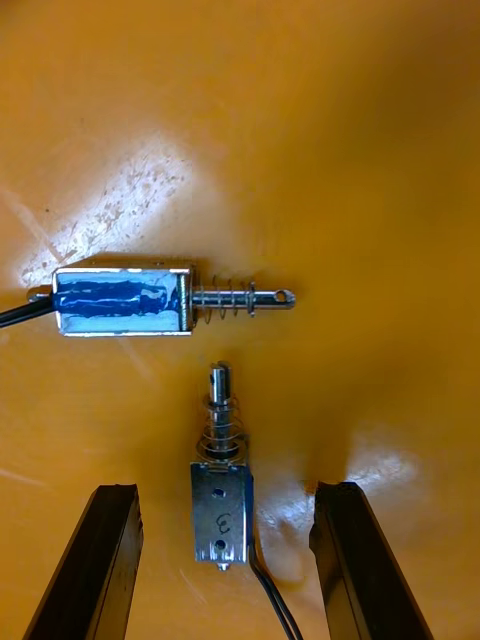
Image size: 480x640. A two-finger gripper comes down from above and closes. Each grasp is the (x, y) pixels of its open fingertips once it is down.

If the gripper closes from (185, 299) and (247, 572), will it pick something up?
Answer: No

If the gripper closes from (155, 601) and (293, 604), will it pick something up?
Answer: No

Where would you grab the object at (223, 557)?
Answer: [[157, 448], [294, 451]]

